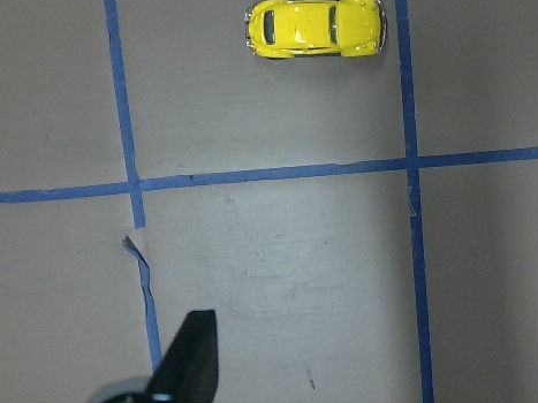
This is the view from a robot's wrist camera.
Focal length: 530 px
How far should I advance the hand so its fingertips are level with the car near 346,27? 27.0cm.
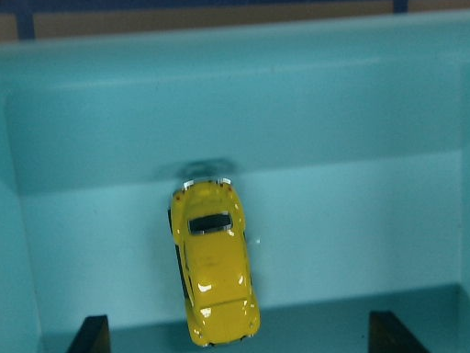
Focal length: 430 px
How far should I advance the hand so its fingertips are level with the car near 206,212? 8.5cm.
